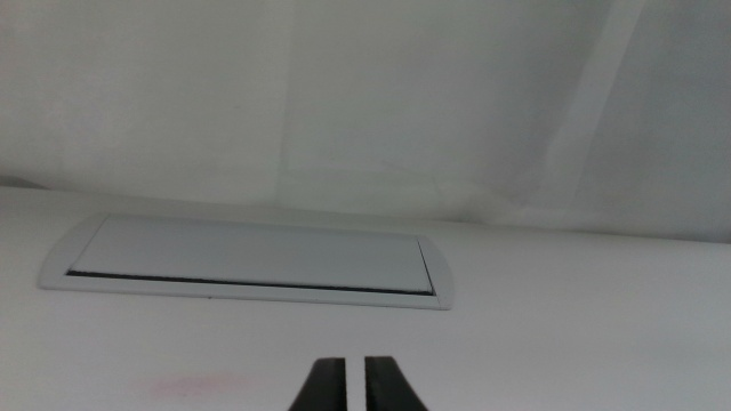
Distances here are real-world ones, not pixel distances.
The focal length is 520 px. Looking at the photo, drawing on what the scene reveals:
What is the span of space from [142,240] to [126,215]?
0.053 meters

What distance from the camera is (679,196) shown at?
605 mm

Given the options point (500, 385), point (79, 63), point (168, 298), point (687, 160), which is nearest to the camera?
point (500, 385)

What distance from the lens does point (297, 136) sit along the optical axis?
0.513 m

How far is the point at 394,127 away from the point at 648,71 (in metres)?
0.258

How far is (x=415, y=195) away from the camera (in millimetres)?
558

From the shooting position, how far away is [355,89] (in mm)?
493

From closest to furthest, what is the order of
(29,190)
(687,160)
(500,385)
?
1. (500,385)
2. (29,190)
3. (687,160)

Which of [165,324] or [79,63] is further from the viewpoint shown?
[79,63]

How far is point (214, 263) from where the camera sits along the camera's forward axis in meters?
0.436

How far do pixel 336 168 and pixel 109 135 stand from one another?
8.79 inches

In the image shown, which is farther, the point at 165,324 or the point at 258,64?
the point at 258,64

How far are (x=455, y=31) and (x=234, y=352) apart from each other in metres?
0.333

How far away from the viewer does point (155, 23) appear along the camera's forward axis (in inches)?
17.87

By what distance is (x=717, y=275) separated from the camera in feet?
1.708

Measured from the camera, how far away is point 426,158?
0.536m

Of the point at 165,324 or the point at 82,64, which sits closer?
the point at 165,324

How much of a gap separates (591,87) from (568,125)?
0.136 ft

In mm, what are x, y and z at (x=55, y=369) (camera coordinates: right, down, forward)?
(-189, 99, 317)

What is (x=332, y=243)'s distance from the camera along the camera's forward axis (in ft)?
1.610

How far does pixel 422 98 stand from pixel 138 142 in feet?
0.921

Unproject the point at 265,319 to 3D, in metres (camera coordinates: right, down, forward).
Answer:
(-0.073, 0.083, 0.383)

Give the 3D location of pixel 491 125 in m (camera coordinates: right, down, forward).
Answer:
(0.128, -0.082, 0.522)
